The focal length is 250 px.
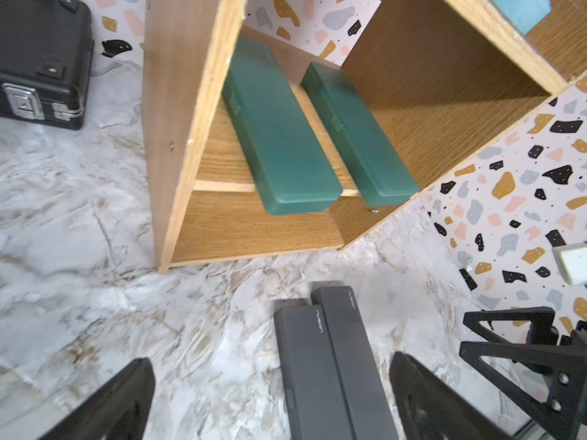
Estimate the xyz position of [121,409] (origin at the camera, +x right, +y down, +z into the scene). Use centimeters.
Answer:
(-5.3, 5.5, 7.0)

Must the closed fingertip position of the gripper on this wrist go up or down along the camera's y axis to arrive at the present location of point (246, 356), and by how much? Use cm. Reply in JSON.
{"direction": "down", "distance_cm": 10.4}

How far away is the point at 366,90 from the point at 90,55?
43.9 centimetres

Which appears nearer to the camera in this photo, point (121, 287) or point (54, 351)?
point (54, 351)

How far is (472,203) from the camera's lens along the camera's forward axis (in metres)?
0.718

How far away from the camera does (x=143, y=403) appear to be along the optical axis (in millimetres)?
82

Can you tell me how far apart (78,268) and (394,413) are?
45.0cm

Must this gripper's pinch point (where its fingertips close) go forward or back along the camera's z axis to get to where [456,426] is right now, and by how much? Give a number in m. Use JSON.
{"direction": "back", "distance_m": 0.030}

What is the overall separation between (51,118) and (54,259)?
0.178 metres

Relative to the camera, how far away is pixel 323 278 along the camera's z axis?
0.421 m

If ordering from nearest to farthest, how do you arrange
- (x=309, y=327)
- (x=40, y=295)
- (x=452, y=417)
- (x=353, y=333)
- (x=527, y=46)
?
(x=452, y=417)
(x=527, y=46)
(x=40, y=295)
(x=309, y=327)
(x=353, y=333)

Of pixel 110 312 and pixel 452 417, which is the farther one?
pixel 110 312

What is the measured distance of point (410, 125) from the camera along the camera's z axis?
359 millimetres

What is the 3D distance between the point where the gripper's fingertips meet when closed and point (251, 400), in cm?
23.4

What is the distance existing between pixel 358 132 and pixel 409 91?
0.427 feet

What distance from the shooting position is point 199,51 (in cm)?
12.3

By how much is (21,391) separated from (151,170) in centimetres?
22.9

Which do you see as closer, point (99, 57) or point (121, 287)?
point (121, 287)

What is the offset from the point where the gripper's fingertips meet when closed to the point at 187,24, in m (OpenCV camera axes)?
(-0.053, -0.158, 0.047)

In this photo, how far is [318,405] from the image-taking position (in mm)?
287

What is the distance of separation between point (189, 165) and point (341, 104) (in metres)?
0.213

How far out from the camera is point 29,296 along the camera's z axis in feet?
0.712

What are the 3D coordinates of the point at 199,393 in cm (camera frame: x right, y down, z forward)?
(-10.2, 17.5, 25.2)

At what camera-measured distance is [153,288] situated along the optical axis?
10.93 inches

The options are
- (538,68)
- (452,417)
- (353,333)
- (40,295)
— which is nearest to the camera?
(452,417)

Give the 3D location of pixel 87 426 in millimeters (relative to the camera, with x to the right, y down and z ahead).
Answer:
(-53, 50, 58)

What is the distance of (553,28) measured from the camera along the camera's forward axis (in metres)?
0.262
